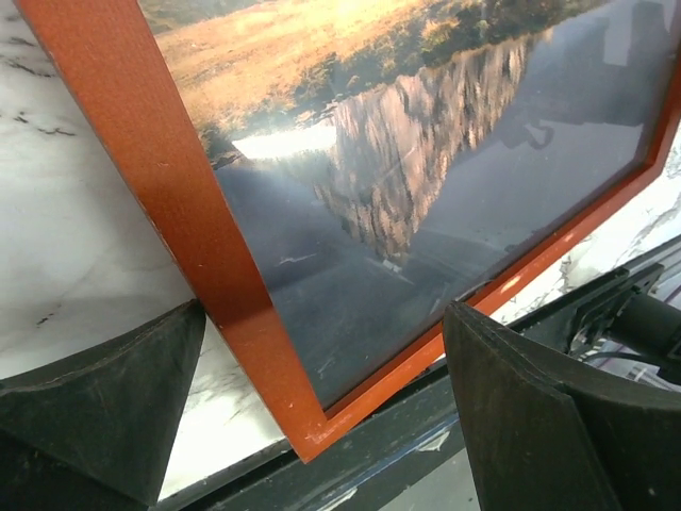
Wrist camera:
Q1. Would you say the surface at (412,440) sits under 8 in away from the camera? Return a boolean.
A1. false

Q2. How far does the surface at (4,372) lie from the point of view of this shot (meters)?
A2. about 0.123 m

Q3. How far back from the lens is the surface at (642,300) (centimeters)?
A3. about 44.9 cm

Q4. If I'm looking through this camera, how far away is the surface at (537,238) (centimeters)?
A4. about 27.0 cm

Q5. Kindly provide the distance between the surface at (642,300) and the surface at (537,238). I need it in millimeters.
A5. about 274 mm

